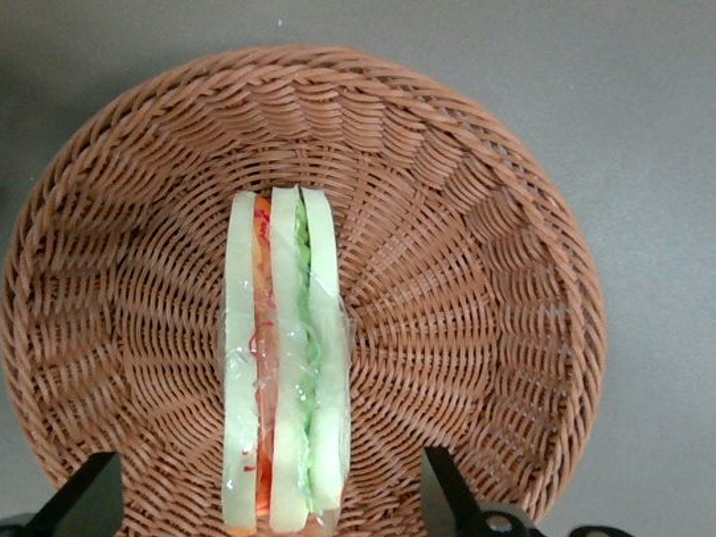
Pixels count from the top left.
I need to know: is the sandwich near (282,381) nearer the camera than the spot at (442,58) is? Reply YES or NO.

YES.

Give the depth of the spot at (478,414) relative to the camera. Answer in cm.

29.0 cm.

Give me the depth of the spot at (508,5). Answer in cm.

26.2 cm.

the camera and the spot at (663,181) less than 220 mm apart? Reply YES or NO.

NO.

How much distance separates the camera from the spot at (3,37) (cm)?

27.0 cm.

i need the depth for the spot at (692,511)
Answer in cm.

31.3 cm.

